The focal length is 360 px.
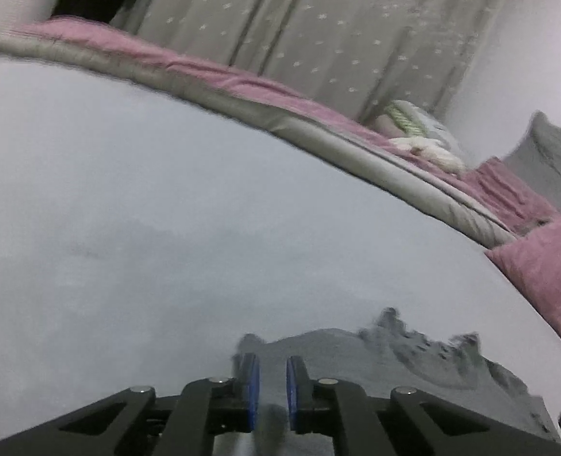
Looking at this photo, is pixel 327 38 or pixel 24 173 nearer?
pixel 24 173

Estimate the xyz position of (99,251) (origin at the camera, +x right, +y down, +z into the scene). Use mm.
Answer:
(-128, 13, 231)

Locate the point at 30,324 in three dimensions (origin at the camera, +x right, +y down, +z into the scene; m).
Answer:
(-0.133, 0.047, 0.152)

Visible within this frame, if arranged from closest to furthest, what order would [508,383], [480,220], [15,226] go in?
[15,226] < [508,383] < [480,220]

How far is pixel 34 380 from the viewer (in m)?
0.127

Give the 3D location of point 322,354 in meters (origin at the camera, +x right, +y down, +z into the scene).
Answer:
(0.029, 0.085, 0.232)

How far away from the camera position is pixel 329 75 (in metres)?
2.112

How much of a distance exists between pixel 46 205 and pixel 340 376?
0.853 ft

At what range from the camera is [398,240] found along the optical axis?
579 millimetres

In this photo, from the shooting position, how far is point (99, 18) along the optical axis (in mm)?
1717

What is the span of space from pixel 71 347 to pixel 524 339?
613 millimetres

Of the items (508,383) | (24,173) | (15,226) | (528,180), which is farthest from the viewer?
(528,180)

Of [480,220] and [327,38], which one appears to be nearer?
[480,220]

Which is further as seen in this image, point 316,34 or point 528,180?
point 316,34

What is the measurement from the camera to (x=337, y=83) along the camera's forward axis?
2.134 metres

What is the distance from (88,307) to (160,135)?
38.9 centimetres

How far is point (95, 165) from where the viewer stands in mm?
345

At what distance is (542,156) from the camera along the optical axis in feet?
4.028

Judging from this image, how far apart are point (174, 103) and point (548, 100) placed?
1.787 metres

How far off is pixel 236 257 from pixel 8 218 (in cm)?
19.2

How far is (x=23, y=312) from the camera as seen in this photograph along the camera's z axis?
0.156 m

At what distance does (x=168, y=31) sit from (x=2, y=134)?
1.982 meters

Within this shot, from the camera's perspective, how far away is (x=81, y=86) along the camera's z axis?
2.047 ft
